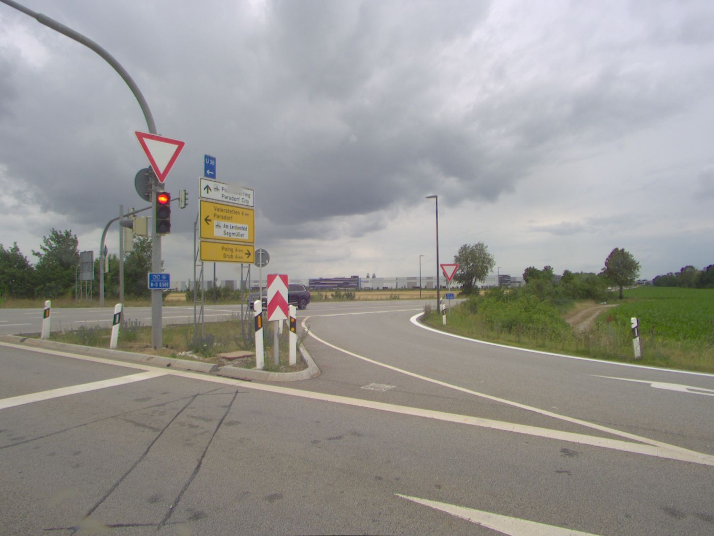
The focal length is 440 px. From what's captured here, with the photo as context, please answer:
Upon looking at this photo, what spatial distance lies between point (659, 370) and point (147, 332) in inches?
519

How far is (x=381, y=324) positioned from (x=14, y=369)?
1504 centimetres

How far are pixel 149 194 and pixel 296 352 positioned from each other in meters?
5.26

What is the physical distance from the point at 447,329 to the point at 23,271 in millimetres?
39050

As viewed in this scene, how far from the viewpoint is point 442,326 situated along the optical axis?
19.5 metres

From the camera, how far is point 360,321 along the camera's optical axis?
21601 mm

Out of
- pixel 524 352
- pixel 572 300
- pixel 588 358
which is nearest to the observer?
pixel 588 358

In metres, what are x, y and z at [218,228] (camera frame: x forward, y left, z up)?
(12.68, 4.05, 1.09)

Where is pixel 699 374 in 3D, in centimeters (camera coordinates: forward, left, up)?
(861, -656, -197)

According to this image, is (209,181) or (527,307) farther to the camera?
(527,307)

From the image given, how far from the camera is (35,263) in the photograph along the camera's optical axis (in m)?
39.2

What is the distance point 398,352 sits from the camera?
403 inches

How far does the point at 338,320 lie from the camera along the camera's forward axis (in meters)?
21.8

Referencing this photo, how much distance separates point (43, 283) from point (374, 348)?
39.0m

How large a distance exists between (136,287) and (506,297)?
31640 mm

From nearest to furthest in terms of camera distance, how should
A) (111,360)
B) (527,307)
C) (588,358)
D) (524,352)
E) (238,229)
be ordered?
1. (111,360)
2. (588,358)
3. (524,352)
4. (238,229)
5. (527,307)

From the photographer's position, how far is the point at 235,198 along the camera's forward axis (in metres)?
13.3

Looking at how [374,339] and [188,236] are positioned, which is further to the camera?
[374,339]

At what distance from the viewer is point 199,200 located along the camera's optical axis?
468 inches

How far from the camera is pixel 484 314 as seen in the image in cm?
2289

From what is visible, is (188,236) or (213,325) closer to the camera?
(188,236)

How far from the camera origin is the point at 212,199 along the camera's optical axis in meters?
12.6

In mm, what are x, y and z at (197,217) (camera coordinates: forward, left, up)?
(12365, 4550, 1368)
